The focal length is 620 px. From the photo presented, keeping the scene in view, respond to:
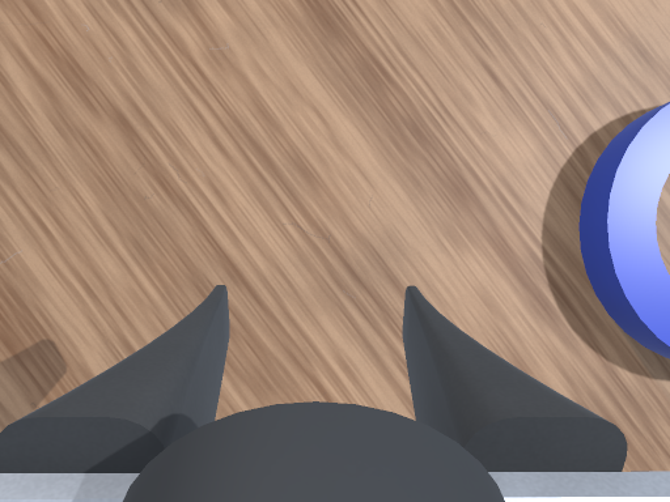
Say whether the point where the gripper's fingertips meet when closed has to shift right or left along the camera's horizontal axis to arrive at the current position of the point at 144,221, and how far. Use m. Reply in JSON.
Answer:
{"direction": "left", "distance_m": 0.072}

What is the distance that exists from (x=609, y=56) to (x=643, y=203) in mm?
69

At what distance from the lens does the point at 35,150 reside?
24.8cm

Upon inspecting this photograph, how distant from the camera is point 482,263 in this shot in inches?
10.10

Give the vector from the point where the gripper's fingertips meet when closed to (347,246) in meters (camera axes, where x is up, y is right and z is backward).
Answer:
(0.017, 0.010, -0.092)

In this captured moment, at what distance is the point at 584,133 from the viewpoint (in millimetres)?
261

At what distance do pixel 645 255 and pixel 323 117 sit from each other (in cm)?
13.6

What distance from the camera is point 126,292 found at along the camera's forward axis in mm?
248

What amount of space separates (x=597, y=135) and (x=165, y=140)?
179 mm

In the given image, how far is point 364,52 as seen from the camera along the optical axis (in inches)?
10.14

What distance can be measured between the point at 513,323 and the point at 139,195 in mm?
161

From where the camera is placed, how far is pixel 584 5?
26.4 cm

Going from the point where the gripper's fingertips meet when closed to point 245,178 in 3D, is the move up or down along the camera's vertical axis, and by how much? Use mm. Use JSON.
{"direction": "up", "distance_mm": 45}

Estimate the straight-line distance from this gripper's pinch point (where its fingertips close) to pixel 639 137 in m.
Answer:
0.154

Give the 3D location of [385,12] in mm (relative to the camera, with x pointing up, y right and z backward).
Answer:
(99, 21, -259)

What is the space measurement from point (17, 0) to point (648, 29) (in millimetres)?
261

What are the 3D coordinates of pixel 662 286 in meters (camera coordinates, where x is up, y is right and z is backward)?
(-0.014, 0.124, -0.236)

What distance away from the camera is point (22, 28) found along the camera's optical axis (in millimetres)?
250

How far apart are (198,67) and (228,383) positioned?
129 millimetres

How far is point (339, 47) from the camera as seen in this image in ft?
0.843

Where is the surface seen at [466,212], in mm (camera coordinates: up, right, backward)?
(16, 54, -257)

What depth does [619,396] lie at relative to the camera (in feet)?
0.845

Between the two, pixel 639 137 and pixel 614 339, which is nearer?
pixel 639 137
